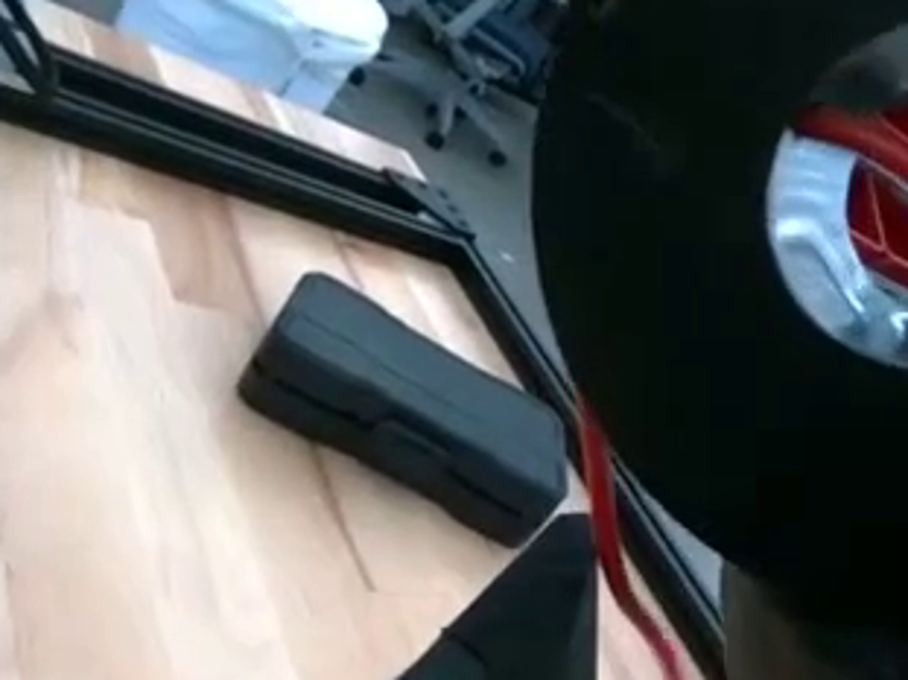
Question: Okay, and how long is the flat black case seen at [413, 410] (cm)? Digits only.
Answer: 15.4

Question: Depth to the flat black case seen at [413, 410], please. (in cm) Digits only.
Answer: 42.9

